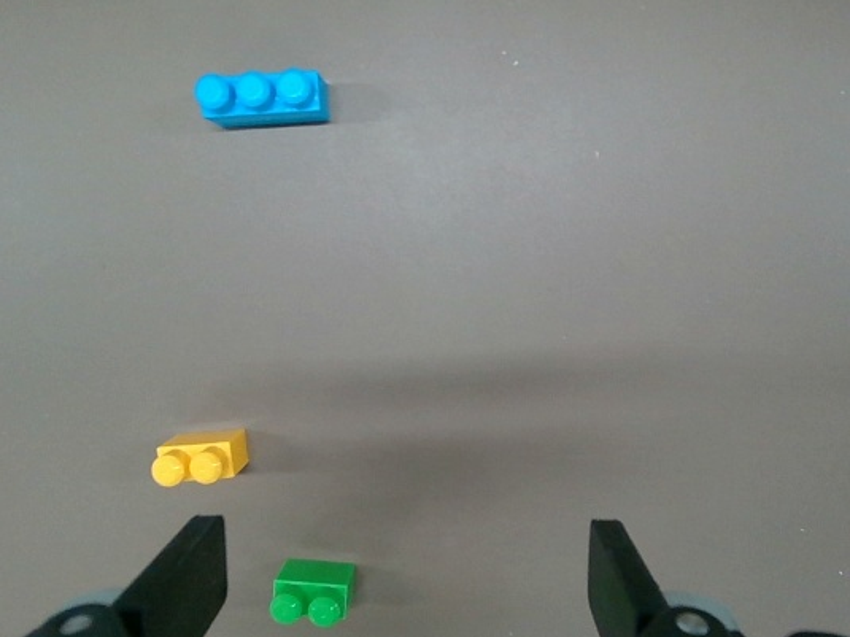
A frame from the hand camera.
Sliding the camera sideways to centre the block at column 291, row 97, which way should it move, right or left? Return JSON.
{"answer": "left"}
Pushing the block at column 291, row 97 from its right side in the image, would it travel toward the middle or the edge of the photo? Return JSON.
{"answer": "the edge"}
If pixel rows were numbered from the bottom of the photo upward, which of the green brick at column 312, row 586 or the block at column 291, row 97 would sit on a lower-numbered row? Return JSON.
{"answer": "the green brick"}
